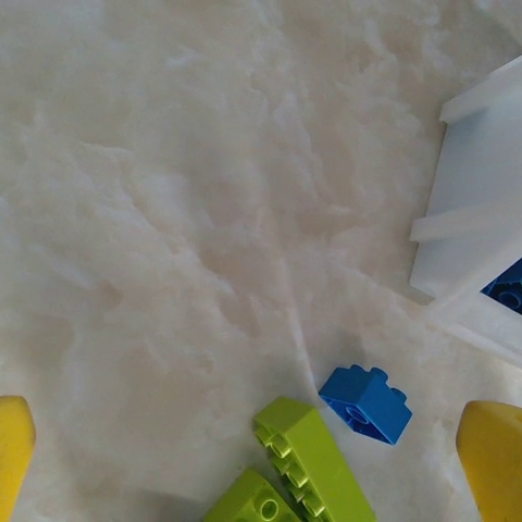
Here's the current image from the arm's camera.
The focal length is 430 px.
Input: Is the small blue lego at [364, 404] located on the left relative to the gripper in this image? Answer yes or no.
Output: No.
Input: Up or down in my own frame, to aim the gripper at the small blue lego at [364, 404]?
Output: down
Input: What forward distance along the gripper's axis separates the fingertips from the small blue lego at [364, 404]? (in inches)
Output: 3.3
